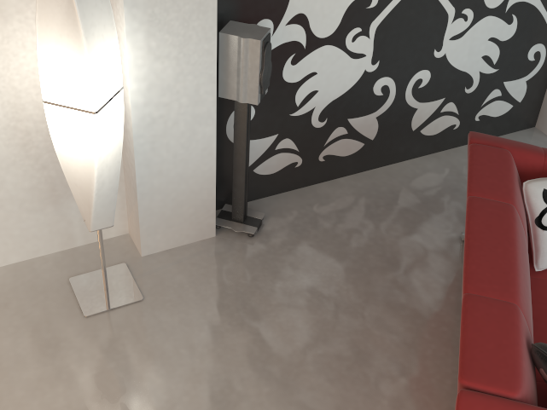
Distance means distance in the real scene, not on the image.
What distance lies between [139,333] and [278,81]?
1415 millimetres

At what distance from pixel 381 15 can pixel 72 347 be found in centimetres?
221

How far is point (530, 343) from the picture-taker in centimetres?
261

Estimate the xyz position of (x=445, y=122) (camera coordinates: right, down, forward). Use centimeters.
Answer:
(104, -50, 457)

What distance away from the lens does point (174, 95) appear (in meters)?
3.34

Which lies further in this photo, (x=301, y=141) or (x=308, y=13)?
(x=301, y=141)

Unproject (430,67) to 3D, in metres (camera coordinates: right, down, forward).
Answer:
(0.89, -0.78, 4.25)

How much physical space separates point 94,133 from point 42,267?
107cm

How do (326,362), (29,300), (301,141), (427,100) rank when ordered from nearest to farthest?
(326,362) < (29,300) < (301,141) < (427,100)

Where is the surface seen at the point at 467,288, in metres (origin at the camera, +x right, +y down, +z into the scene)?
(0.68, 0.30, 2.66)

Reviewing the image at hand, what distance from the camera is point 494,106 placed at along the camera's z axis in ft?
15.4

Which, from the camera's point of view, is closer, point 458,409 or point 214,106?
point 458,409

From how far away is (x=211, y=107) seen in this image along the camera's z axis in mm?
3466

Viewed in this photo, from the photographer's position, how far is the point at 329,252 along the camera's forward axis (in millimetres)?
3891

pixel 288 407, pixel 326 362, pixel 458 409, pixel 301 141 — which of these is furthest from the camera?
pixel 301 141

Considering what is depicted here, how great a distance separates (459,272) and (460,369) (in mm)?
1512

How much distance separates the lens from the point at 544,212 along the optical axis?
10.6 feet

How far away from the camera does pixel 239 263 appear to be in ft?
12.4

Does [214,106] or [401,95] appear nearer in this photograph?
[214,106]

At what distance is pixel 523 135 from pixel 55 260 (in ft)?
9.99

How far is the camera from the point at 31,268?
3691 mm

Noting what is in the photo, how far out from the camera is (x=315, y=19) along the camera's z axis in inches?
146

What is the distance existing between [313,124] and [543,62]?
1.64 meters
